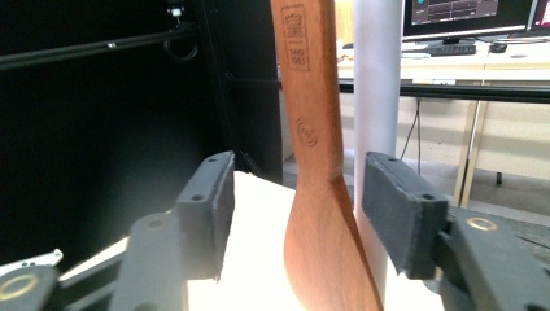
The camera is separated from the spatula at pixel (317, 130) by 133 millimeters.
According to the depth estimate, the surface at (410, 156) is 1476 millimeters from the camera.
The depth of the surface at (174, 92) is 1540 millimeters.
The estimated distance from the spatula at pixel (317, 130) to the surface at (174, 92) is 1553 millimeters.
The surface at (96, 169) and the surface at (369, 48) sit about 1428 millimeters from each other.
